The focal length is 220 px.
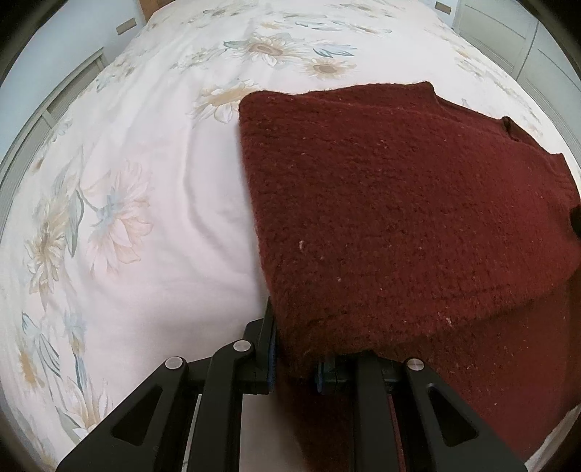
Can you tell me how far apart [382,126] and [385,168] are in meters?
0.045

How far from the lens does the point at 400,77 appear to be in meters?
0.212

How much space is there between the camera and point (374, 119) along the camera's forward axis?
0.482ft

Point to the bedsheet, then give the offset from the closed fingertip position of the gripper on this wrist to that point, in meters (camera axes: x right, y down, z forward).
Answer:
(145, 217), offset (-0.114, -0.056, 0.010)

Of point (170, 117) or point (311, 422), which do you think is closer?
point (311, 422)

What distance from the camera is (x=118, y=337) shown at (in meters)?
0.111

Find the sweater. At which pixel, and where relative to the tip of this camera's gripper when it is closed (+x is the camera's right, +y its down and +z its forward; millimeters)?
[381, 217], offset (49, -50, -11)

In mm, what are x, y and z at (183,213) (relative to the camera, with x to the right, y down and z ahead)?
(-79, -22, 142)

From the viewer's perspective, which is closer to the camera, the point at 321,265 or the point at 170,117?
the point at 321,265

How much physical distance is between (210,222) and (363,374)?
126 millimetres

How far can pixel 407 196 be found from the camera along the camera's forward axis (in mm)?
123

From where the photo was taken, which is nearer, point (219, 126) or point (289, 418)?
point (289, 418)

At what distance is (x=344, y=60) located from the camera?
0.226m

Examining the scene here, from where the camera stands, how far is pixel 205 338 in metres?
0.114

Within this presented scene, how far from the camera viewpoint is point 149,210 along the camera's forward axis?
0.143m

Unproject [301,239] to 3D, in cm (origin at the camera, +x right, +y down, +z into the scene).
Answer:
(0.3, -0.3, 11.4)

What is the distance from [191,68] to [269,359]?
1.242 feet

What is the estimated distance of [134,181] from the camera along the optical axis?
0.499 feet

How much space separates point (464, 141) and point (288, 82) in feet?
0.619
